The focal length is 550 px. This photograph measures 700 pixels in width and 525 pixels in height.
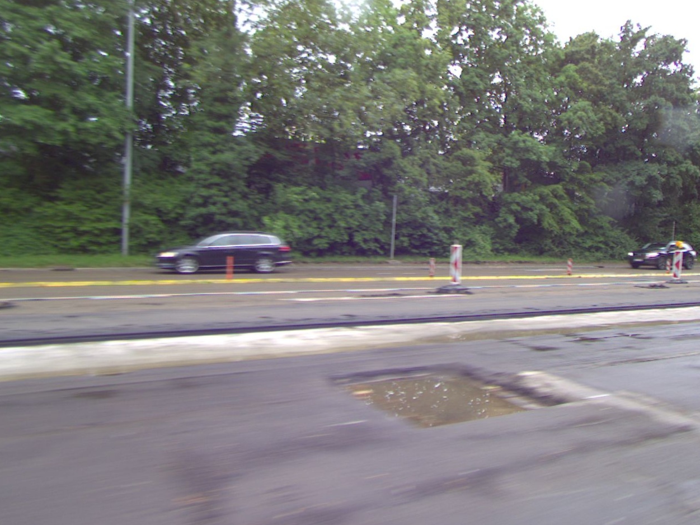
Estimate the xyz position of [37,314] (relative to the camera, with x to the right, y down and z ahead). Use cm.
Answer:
(-490, 79, 918)

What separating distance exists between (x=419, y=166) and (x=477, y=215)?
8.18 meters

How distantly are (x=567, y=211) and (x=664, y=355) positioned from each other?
92.1 ft

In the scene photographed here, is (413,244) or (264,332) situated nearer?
(264,332)

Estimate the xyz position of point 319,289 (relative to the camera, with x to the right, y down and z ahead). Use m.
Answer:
(-0.74, 0.64, 13.82)

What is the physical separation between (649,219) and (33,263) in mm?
35953

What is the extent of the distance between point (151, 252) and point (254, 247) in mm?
4975

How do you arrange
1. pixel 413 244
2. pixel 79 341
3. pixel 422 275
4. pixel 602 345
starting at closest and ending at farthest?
1. pixel 79 341
2. pixel 602 345
3. pixel 422 275
4. pixel 413 244

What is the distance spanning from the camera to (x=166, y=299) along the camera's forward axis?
1155cm

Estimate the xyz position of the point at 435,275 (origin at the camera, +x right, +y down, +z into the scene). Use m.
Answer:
(2.53, 0.35, 15.97)

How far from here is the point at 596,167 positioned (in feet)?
117

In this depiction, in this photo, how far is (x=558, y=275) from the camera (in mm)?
20819

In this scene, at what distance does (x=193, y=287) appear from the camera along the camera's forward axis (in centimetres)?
1371

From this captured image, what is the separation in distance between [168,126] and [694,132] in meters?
33.4

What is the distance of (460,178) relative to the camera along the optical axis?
30234mm

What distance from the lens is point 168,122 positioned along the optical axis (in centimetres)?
2649

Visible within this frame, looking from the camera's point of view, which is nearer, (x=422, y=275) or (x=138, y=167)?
(x=422, y=275)

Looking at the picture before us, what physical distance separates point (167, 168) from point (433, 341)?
22.3m

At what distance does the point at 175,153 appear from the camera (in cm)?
2625

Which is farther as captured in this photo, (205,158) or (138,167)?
(138,167)

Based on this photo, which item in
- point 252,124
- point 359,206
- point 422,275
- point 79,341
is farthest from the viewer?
point 359,206

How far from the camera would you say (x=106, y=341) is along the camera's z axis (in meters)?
7.70

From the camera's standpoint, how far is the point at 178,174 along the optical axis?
26122mm
